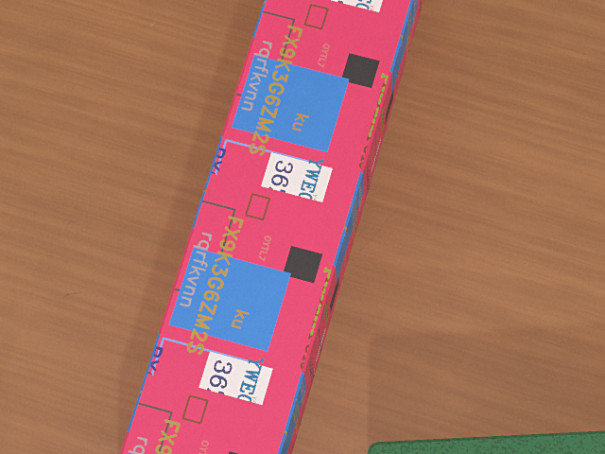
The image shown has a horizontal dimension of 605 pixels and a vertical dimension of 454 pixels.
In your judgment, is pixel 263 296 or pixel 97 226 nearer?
pixel 263 296

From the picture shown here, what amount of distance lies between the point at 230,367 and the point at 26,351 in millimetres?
76

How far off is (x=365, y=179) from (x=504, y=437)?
0.091 meters

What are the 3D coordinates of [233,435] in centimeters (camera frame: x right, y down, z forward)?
(-2.0, 6.0, 54.5)

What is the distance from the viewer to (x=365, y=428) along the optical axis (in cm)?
58.1

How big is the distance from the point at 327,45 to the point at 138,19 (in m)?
0.077

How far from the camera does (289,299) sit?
557mm

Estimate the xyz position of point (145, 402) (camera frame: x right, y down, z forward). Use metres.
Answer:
(-0.046, 0.051, 0.549)

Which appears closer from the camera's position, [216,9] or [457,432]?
[457,432]

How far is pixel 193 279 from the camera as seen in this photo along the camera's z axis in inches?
22.05

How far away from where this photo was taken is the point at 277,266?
0.561 metres

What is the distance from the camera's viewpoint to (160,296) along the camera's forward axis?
596mm

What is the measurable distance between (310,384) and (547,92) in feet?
0.406

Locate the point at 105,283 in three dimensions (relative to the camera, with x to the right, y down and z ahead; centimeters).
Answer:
(-6.2, 1.8, 59.8)

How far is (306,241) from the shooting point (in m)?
0.563

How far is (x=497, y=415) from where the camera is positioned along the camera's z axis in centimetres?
58.0

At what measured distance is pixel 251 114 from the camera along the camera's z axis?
575mm

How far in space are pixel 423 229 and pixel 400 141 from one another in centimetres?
3.1

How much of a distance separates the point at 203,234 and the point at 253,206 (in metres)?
0.017

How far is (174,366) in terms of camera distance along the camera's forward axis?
21.74 inches
